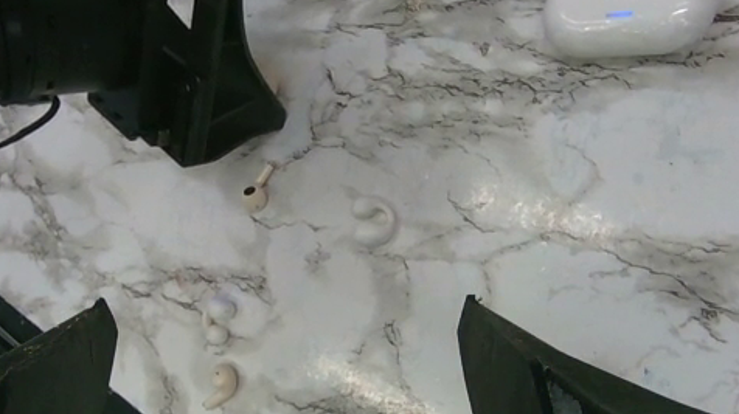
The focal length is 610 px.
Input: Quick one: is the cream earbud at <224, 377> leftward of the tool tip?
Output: yes
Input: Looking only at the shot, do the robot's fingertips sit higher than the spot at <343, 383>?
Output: Yes.
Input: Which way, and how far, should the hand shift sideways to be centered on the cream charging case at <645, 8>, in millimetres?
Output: It comes to 144mm to the right.
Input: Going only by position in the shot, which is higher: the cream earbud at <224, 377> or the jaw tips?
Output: In the shot, the jaw tips appear higher than the cream earbud at <224, 377>.
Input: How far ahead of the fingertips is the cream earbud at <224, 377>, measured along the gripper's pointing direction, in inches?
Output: About 3.3in.
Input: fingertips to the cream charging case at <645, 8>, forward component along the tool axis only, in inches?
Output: It's 5.8in.
